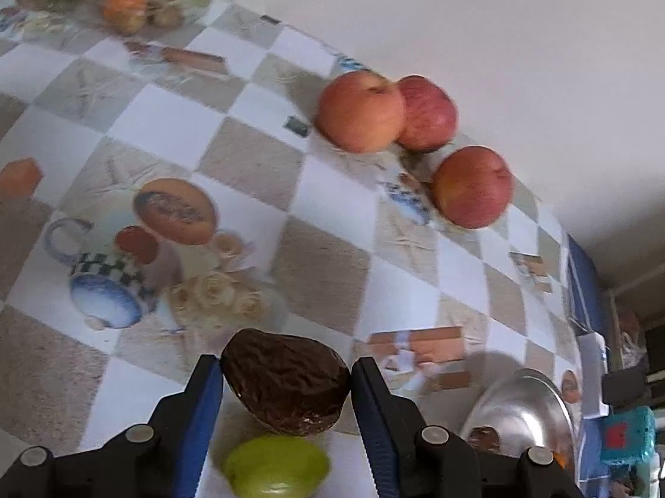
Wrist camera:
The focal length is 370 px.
Mirror this picture across its horizontal midline: is the steel bowl at (526, 409) now left or right of centre? Format: JSON
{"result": "right"}
Reading the photo as a north-up map, which of the dark brown wrinkled fruit at (291, 383) or the green fruit at (270, 471) would you reach first when walking in from its southern edge? Format: JSON
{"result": "the green fruit"}
Is a left pan the correct fix for the steel bowl at (526, 409) being off-centre? Format: JSON
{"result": "no"}
